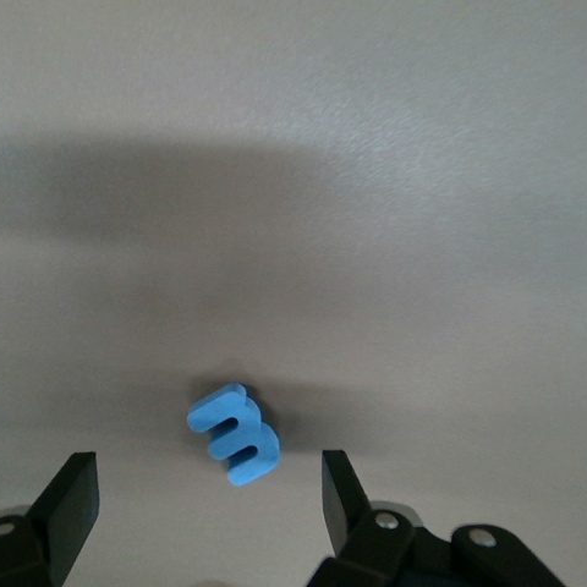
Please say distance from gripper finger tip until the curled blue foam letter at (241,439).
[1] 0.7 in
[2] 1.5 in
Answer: [1]
